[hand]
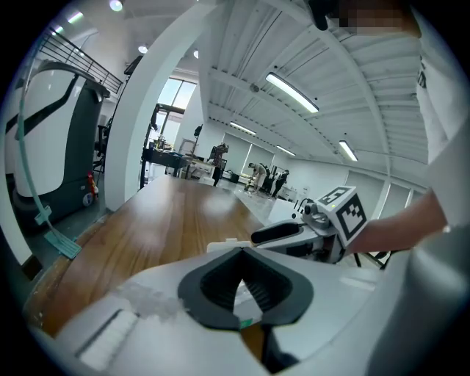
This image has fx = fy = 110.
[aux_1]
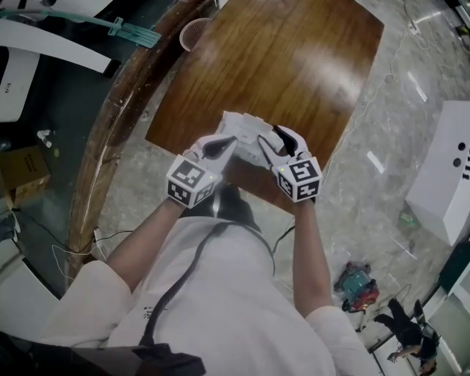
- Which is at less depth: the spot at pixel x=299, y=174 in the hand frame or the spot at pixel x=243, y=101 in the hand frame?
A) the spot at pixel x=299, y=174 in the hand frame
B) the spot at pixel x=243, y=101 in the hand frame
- B) the spot at pixel x=243, y=101 in the hand frame
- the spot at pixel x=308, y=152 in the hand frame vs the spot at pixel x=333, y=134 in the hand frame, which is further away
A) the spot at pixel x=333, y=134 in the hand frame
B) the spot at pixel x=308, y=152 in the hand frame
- B) the spot at pixel x=308, y=152 in the hand frame
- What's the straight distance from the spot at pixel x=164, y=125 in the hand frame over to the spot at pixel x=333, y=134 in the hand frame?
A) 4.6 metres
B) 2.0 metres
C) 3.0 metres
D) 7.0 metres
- D) 7.0 metres
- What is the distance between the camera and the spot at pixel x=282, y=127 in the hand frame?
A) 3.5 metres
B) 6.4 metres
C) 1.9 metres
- A) 3.5 metres
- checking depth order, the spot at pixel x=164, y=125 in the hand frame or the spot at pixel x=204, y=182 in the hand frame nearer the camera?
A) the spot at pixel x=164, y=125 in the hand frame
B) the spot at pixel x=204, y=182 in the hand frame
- B) the spot at pixel x=204, y=182 in the hand frame
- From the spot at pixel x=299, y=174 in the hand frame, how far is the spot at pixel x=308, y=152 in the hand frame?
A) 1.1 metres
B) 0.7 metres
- A) 1.1 metres
